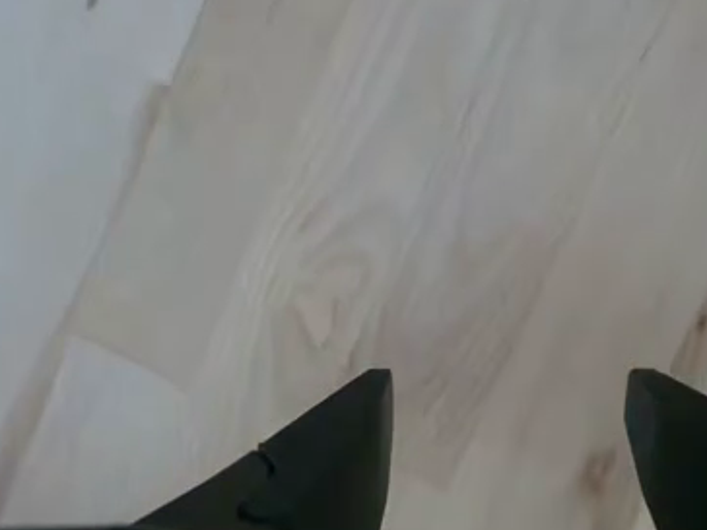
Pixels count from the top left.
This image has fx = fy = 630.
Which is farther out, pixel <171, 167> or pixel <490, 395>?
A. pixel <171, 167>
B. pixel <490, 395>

A. pixel <171, 167>

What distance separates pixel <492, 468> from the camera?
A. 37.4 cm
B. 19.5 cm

B. 19.5 cm

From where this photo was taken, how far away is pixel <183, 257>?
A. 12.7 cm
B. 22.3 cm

B. 22.3 cm

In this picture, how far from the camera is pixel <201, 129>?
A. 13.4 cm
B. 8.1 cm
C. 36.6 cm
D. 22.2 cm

D. 22.2 cm

